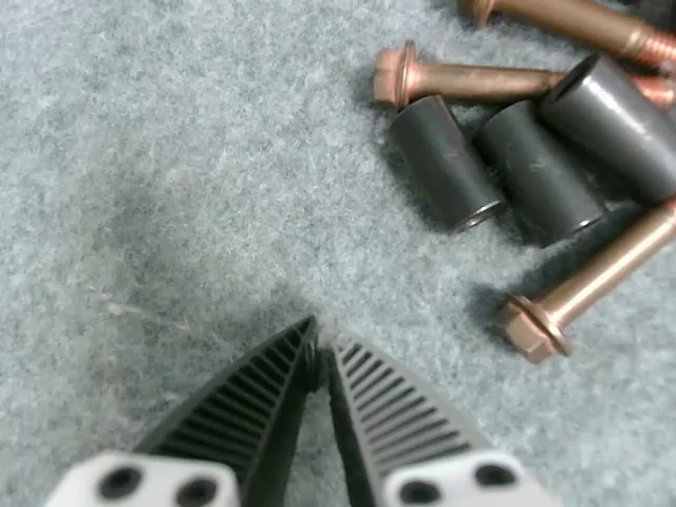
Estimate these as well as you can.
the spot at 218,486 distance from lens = 2.8 inches
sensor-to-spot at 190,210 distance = 6.1 inches
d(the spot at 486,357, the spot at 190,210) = 4.0 inches
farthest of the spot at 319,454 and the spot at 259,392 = The spot at 319,454
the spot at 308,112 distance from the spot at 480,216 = 2.4 inches
